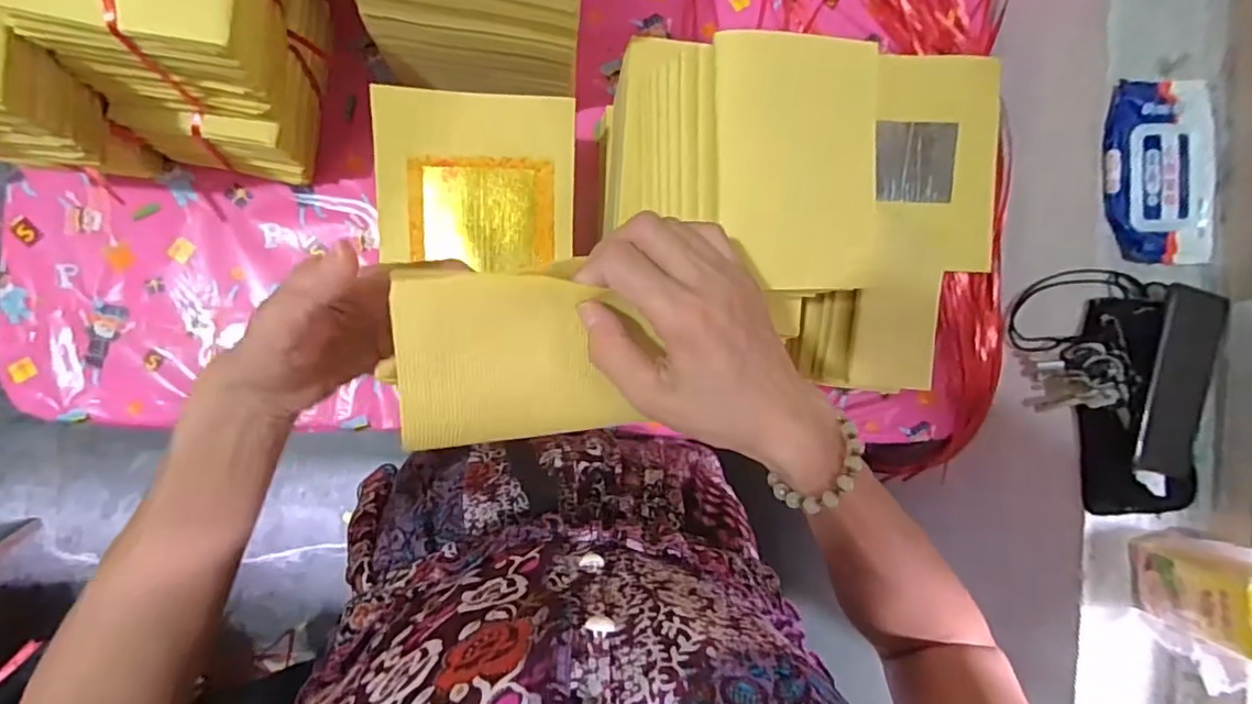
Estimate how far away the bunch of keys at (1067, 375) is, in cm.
60.8
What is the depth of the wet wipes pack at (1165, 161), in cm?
58.3
